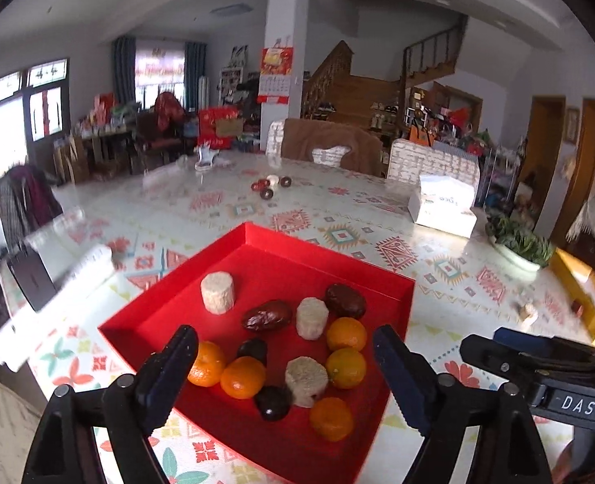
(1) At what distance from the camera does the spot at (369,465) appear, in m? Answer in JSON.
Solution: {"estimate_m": 0.123}
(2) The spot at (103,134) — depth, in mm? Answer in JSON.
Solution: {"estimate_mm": 2722}
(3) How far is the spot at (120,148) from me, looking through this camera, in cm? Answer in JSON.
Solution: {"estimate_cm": 288.6}
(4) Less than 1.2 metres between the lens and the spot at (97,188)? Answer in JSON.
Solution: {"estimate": false}
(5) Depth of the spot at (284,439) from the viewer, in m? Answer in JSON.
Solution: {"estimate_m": 0.139}
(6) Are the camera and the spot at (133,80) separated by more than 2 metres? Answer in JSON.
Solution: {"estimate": true}
